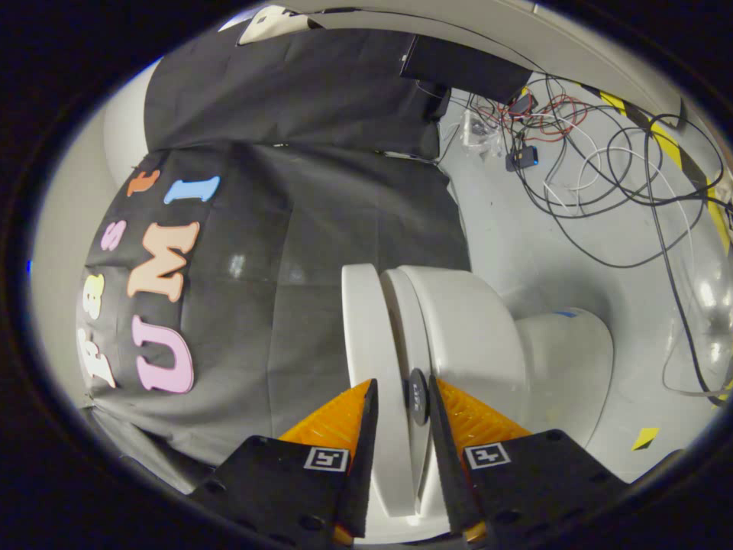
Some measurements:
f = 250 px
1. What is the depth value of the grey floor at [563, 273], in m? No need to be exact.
0.39 meters
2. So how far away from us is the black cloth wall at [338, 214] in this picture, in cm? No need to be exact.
89 centimeters
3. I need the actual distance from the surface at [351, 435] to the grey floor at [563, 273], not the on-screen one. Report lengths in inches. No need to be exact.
20 inches
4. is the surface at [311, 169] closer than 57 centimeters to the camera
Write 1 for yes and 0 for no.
0
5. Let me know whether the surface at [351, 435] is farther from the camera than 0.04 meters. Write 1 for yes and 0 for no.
1
